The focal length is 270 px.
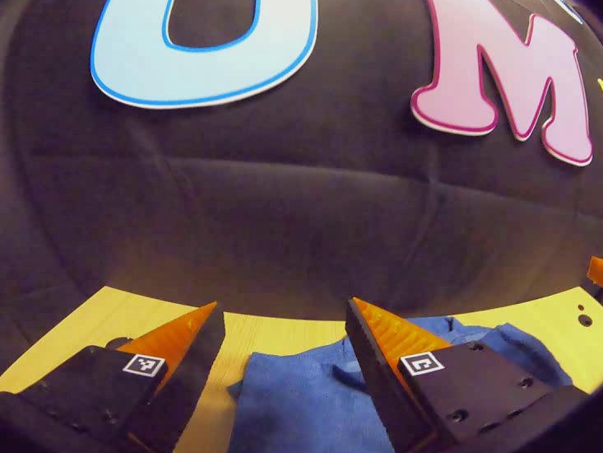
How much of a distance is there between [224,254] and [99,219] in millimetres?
210

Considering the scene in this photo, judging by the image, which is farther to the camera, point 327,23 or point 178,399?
point 327,23

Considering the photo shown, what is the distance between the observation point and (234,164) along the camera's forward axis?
278 mm

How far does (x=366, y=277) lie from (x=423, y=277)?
97 millimetres

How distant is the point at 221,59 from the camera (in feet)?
0.683

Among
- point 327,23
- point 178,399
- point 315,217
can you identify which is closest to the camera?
point 178,399

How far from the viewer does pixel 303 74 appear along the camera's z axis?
0.224 m

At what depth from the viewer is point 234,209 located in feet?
1.013

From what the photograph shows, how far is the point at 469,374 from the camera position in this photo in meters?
0.057

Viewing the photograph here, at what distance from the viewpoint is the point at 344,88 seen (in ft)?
0.763

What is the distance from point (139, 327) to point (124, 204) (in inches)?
9.56

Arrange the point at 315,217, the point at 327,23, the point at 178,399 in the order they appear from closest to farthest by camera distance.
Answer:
the point at 178,399
the point at 327,23
the point at 315,217

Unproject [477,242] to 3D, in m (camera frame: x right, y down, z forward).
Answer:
(0.275, 0.031, 0.343)

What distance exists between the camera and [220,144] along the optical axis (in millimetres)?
265

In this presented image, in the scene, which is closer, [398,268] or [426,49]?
[426,49]

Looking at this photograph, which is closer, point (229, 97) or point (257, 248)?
point (229, 97)

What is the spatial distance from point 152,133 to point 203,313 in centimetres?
24.8

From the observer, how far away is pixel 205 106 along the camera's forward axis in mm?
238

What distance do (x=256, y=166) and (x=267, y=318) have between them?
0.968 ft

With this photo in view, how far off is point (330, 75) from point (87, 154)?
0.331 metres

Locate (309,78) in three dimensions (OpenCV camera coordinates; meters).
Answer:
(0.011, -0.168, 0.226)

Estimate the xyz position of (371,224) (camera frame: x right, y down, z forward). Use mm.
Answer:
(88, -2, 322)

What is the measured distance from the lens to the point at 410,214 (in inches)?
12.42
